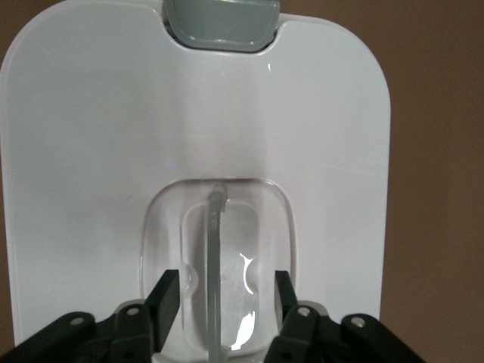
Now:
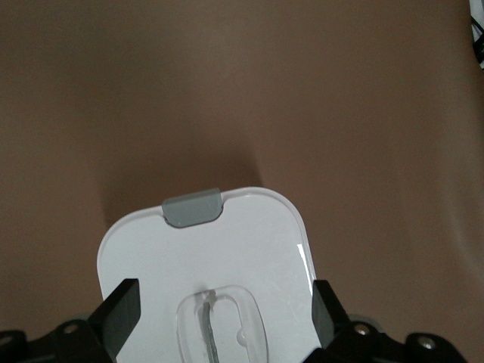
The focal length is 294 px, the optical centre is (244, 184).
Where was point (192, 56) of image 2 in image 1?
out of view
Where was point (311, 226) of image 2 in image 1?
hidden
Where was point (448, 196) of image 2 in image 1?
out of view
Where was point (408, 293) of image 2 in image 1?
[429, 267]
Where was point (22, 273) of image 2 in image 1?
out of view
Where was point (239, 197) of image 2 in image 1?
[308, 25]
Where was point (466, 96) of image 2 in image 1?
out of view
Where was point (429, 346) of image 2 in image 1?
on the gripper
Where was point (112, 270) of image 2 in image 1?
[34, 96]
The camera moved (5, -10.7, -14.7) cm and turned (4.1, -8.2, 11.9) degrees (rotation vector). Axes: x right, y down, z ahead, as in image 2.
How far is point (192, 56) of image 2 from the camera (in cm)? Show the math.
Match in image 1: out of view, so can't triangulate
Depth ≈ 47.3 cm
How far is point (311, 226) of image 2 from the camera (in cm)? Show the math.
Match in image 1: hidden, so can't triangulate
Depth ≈ 48.9 cm
